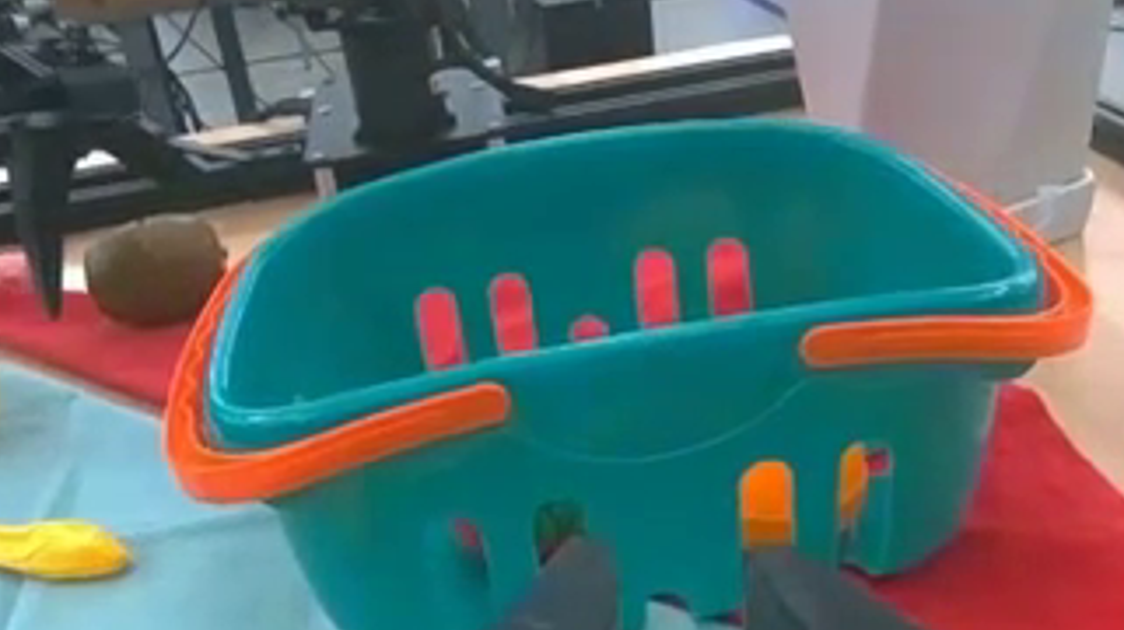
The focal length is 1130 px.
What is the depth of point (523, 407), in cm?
25.9
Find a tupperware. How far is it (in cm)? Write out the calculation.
Pixel: (607, 390)
Edge pixels: (173, 456), (1085, 304)
Size in pixels = √((1085 − 173)² + (456 − 304)²) = 925 px
Actual size ≈ 22.5 cm
Depth = focal length × actual size ÷ size in pixels = 1130 × 22.5 ÷ 925 = 27.5 cm
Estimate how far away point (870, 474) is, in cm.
30.1
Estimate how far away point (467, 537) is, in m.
0.286
